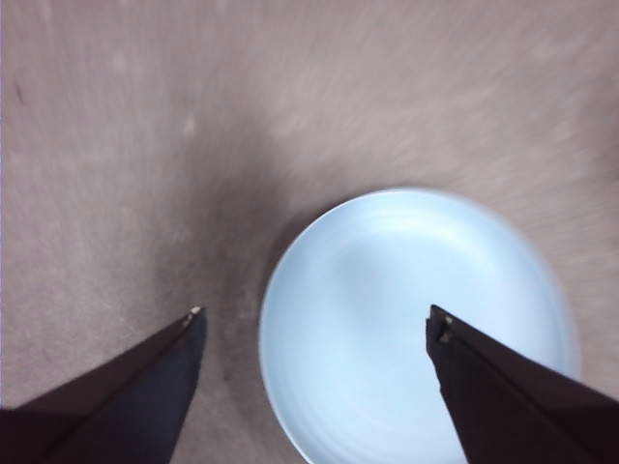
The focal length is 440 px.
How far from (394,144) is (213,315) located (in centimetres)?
19.4

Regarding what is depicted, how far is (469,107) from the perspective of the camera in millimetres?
375

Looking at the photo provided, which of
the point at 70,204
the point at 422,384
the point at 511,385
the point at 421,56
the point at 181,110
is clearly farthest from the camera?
the point at 421,56

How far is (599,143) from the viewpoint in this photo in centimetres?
37.4

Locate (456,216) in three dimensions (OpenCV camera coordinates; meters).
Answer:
(0.100, -0.012, 0.316)

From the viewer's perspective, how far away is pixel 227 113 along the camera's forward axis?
13.88 inches

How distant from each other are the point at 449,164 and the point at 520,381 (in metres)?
0.288

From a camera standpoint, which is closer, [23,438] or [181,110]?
[23,438]

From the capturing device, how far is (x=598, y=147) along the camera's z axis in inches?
14.64

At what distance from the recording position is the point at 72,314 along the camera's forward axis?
11.33 inches

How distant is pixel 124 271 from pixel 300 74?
0.211 meters

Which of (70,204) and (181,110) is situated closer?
(70,204)

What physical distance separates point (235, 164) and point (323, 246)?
3.82 inches

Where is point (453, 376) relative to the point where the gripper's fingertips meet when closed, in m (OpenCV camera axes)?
(0.035, 0.010, -0.019)

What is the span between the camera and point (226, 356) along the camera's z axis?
0.288 meters

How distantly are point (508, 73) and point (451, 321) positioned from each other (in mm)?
346

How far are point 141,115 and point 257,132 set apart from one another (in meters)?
0.091

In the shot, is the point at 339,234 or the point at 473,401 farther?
the point at 339,234

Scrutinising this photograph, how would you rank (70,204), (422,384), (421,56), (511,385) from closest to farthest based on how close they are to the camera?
(511,385) → (422,384) → (70,204) → (421,56)

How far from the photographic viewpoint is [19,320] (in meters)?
0.284

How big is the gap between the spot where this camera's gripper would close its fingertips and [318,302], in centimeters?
16.9

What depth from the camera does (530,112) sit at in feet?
1.244

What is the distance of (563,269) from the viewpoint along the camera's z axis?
330 millimetres

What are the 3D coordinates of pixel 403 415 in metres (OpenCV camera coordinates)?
(0.055, 0.116, 0.280)

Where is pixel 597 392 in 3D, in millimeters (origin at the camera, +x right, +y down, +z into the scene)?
(53, 31, 84)

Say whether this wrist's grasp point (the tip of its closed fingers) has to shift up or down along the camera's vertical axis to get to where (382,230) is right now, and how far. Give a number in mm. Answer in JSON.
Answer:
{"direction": "up", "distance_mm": 29}

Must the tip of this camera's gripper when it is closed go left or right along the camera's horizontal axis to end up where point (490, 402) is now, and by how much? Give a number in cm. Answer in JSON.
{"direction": "right", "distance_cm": 3.8}
